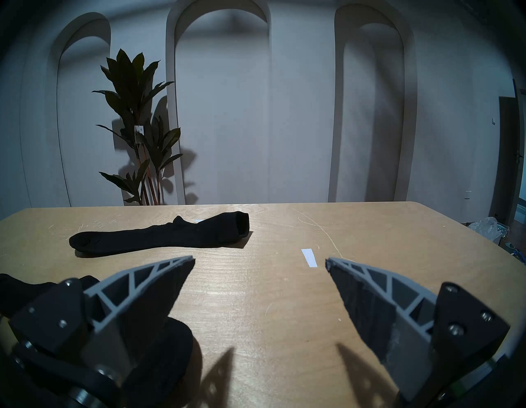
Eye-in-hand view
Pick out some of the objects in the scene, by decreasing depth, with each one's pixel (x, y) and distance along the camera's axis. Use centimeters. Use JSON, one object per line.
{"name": "green leafy plant", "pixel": [162, 143], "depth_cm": 147.0}
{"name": "green leafy plant", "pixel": [131, 184], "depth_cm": 137.1}
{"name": "green leafy plant", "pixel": [131, 82], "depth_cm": 114.3}
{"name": "black sock", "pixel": [225, 228], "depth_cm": 28.8}
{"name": "white paper piece", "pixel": [308, 253], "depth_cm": 27.6}

